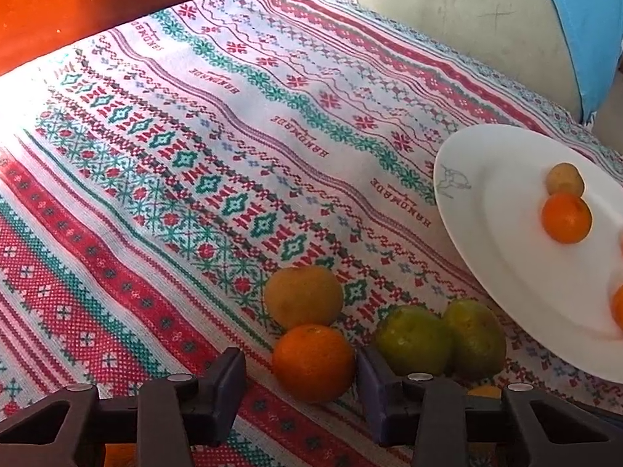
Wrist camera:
> What gripper opening do I need for the orange seen at (312, 362)? Use cm.
2.7
> Pick the nearer of the white plate seen at (490, 170) and the orange seen at (312, 362).
orange
